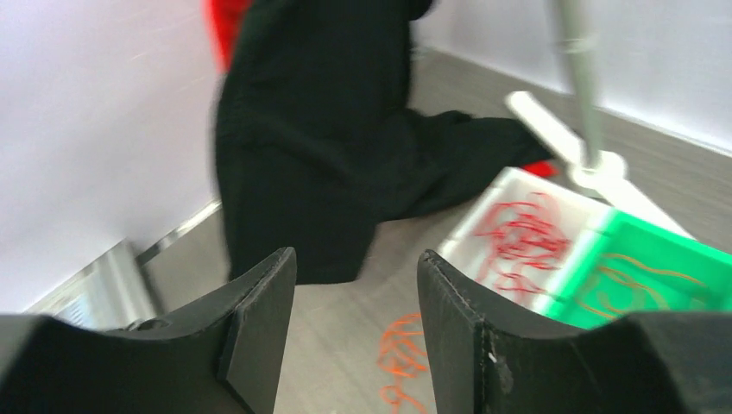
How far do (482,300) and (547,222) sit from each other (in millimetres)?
402

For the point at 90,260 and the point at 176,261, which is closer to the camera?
the point at 176,261

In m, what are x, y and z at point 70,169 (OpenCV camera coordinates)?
(-0.459, -0.067, 0.583)

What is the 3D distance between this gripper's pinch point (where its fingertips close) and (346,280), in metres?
0.29

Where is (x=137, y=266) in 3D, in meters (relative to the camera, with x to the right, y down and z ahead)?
(-0.400, 0.097, 0.664)

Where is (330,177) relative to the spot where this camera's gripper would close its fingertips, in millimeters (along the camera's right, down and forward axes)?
(-27, -51, 209)

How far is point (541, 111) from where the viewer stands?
0.56 m

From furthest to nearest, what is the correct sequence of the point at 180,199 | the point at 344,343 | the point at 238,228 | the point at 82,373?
the point at 180,199 > the point at 344,343 > the point at 238,228 > the point at 82,373

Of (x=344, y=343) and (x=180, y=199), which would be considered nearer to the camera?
(x=344, y=343)

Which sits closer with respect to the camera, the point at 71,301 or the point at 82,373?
the point at 82,373

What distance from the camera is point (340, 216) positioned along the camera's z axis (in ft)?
1.24

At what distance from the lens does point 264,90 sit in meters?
0.29

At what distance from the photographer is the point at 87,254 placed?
2.202ft

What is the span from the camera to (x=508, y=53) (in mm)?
664

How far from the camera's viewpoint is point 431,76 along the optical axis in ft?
2.42

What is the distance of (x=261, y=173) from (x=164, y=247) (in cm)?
47.6

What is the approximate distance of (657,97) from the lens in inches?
20.42

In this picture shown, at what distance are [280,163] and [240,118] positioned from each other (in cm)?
5.3

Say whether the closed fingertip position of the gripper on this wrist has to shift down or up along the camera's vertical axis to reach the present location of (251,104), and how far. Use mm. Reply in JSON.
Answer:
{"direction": "up", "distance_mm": 98}

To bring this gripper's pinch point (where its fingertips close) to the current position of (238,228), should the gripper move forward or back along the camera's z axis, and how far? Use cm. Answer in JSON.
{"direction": "forward", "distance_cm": 18.4}

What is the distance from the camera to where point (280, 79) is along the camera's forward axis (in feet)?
0.98

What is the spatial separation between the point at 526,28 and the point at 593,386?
0.69 m

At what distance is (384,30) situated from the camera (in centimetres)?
46.2

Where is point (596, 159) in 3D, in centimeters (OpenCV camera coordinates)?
(28.2, -6.3, 44.4)

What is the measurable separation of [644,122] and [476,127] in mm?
239

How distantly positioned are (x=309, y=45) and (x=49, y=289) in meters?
0.68

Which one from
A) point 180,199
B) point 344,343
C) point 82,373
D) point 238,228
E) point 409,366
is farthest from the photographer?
point 180,199
